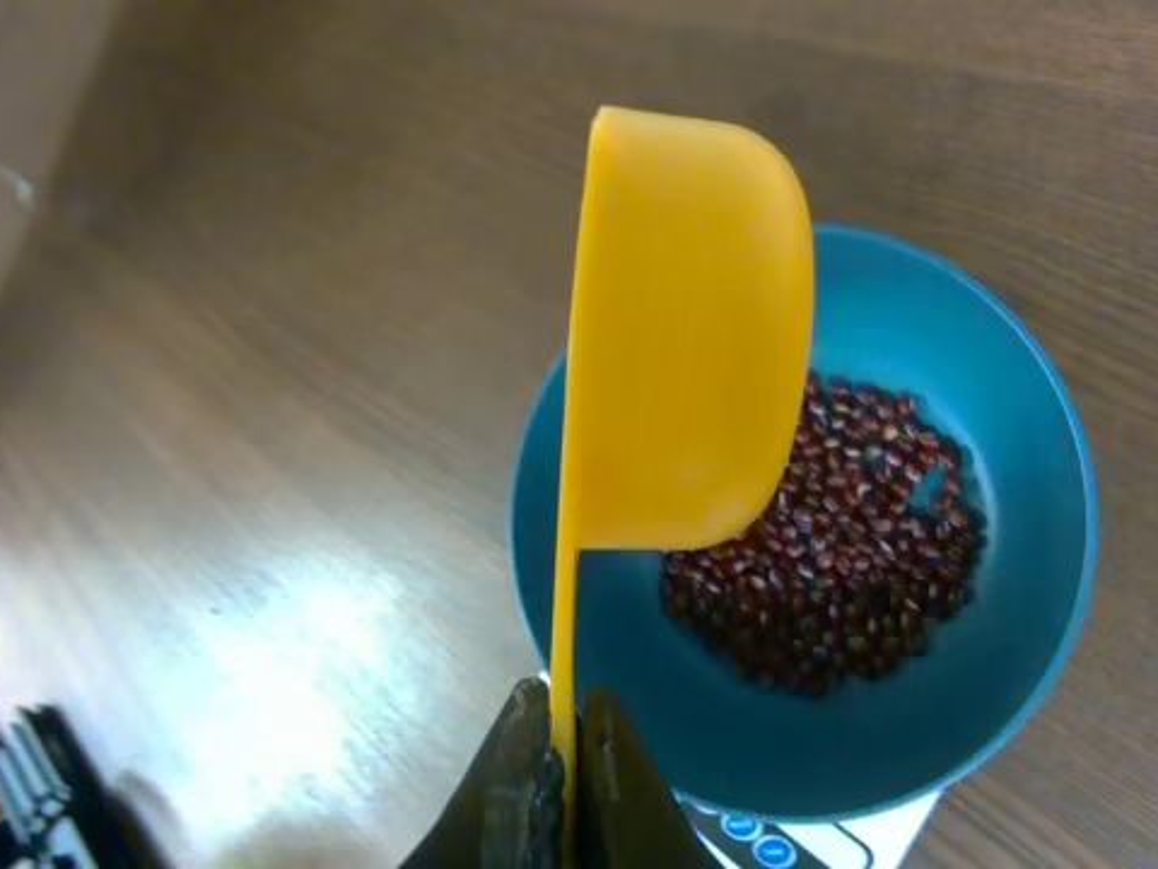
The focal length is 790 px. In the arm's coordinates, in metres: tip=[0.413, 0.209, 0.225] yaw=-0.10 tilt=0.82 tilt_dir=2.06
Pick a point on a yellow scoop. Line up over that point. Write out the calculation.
Yellow scoop: at (691, 298)
Spot straight below the gripper: (876, 652)
Gap right in the picture: about 0.016 m (as if seen from straight overhead; perspective puts the point's pixel left of the landing spot)
Gap up in the picture: about 0.053 m
Picture right, in the arm's axes = (cos(yaw), sin(yaw)) = (cos(-0.10), sin(-0.10)) = (0.995, -0.100)
Picture up, in the arm's axes = (-sin(yaw), cos(yaw)) = (0.100, 0.995)
Move = gap right * picture right + gap up * picture up = 0.016 * (0.995, -0.100) + 0.053 * (0.100, 0.995) = (0.021, 0.051) m
Goal = tip + move = (0.413, 0.209) + (0.021, 0.051) = (0.434, 0.260) m
Length of the move = sqrt(0.021^2 + 0.051^2) = 0.055 m
Already lined up (within 0.02 m)? 0.055 >= 0.02, so no
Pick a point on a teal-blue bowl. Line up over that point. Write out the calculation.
Teal-blue bowl: at (770, 756)
Spot straight below the gripper: (876, 652)
Gap right in the picture: about -0.028 m
Gap up in the picture: about -0.030 m
Picture right, in the arm's axes = (cos(yaw), sin(yaw)) = (cos(-0.10), sin(-0.10)) = (0.995, -0.100)
Picture up, in the arm's axes = (-sin(yaw), cos(yaw)) = (0.100, 0.995)
Move = gap right * picture right + gap up * picture up = -0.028 * (0.995, -0.100) + (-0.030) * (0.100, 0.995) = (-0.031, -0.027) m
Goal = tip + move = (0.413, 0.209) + (-0.031, -0.027) = (0.382, 0.182) m
Length of the move = sqrt((-0.031)^2 + (-0.027)^2) = 0.041 m
Already lined up (within 0.02 m)? 0.041 >= 0.02, so no
